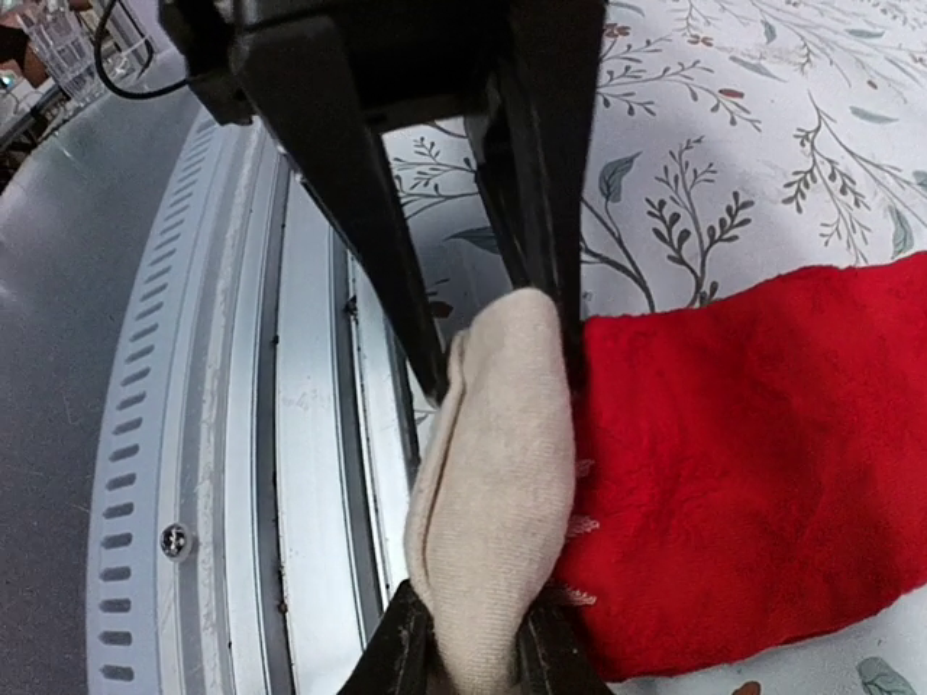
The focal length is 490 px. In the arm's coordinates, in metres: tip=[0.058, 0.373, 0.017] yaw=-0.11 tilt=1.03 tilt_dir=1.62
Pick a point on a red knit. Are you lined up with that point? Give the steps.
Red knit: at (751, 520)
Spot straight below the gripper: (472, 596)
Error right in the picture ≈ 0.058 m
Error up in the picture ≈ 0.007 m
Picture right, in the arm's axes = (cos(yaw), sin(yaw)) = (cos(-0.11), sin(-0.11)) = (0.994, -0.110)
Picture up, in the arm's axes = (-sin(yaw), cos(yaw)) = (0.110, 0.994)
Move = error right * picture right + error up * picture up = 0.058 * (0.994, -0.110) + 0.007 * (0.110, 0.994) = (0.058, 0.001) m
New position = tip + move = (0.058, 0.373) + (0.058, 0.001) = (0.116, 0.374) m
Distance to move = sqrt(0.058^2 + 0.001^2) = 0.058 m
Lined up (within 0.02 m)? 0.058 >= 0.02, so no
